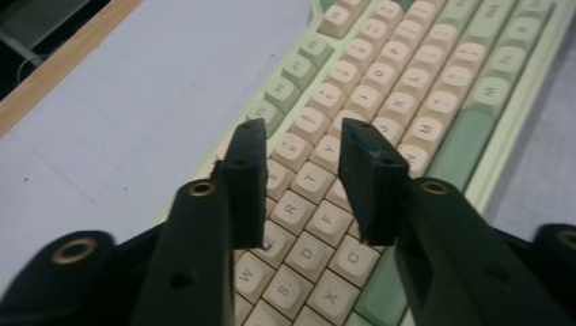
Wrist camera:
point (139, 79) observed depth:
27.3 cm
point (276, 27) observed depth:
26.0 cm
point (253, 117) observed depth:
17.0 cm
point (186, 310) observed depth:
4.6 cm
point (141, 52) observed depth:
29.2 cm
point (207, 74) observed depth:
25.4 cm
